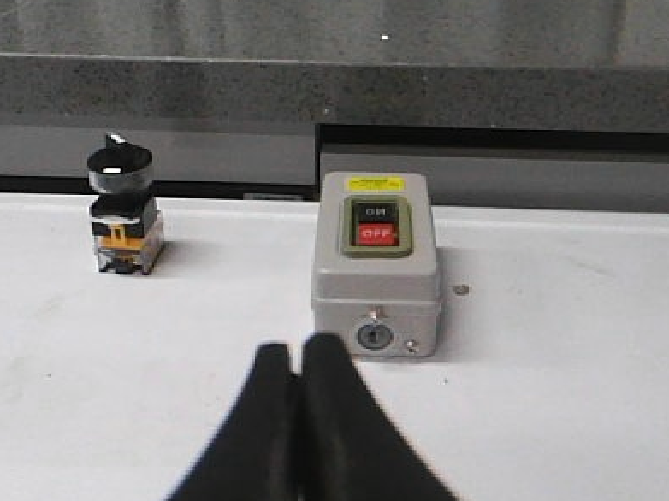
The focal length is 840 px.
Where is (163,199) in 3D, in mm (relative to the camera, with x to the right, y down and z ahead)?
(-110, -33, 538)

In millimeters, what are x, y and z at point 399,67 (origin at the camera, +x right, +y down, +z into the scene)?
(37, -105, 478)

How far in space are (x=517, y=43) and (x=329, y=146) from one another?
5.14 inches

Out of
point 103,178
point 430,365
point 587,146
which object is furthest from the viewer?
point 587,146

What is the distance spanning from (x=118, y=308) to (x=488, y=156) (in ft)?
0.780

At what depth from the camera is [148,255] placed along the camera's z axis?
0.464 m

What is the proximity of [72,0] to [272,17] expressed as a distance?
0.518 feet

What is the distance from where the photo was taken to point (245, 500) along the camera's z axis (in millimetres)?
77

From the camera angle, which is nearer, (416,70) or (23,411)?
(23,411)

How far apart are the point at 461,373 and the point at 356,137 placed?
0.590ft

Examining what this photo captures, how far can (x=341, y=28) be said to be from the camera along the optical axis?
0.542 m

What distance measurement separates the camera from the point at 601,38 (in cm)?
51.9

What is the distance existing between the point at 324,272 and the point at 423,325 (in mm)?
52

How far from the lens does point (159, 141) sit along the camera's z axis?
52.5cm

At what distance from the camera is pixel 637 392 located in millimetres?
389

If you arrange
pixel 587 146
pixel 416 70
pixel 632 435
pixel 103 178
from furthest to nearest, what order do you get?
pixel 587 146, pixel 416 70, pixel 103 178, pixel 632 435

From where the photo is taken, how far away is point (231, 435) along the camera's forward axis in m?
0.088

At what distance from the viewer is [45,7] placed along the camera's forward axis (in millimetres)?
582

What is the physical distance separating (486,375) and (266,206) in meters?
0.196

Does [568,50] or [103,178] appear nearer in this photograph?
[103,178]

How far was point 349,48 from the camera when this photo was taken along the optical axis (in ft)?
1.648

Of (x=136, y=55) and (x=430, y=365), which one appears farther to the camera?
(x=136, y=55)

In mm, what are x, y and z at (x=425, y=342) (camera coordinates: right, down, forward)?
(42, 42, 398)
